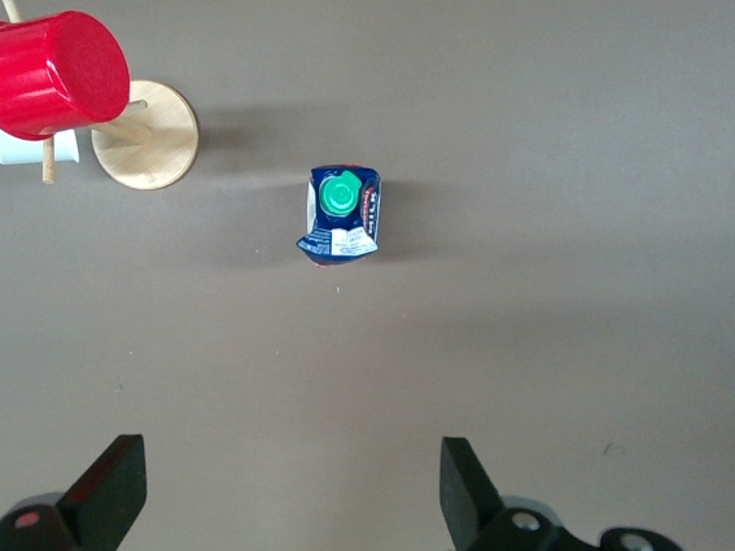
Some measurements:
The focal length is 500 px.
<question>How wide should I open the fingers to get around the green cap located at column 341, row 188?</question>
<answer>Looks like 32 mm.</answer>
